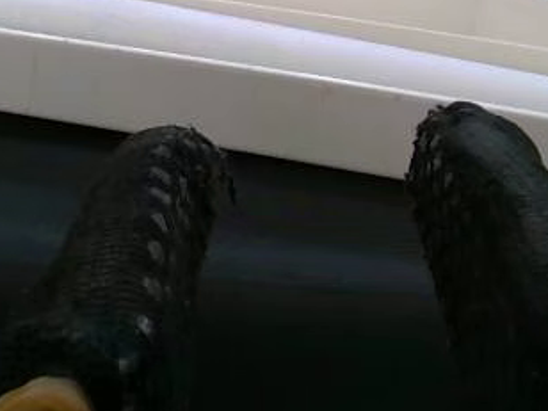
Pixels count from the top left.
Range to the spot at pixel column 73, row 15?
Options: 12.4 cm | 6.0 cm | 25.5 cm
25.5 cm
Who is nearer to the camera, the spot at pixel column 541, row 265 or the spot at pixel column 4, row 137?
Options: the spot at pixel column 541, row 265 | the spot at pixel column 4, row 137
the spot at pixel column 541, row 265
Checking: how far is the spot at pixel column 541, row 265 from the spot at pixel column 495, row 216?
1.0 cm.
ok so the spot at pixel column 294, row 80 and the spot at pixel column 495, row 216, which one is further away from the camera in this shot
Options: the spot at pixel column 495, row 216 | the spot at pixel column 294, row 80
the spot at pixel column 294, row 80
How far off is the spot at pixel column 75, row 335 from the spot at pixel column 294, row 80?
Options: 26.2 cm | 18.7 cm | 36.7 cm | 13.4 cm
18.7 cm
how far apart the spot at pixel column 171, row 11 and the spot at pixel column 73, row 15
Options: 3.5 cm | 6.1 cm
3.5 cm
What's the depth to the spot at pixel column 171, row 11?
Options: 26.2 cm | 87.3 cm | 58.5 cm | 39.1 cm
26.2 cm
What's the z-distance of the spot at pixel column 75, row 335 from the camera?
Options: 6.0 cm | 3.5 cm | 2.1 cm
6.0 cm
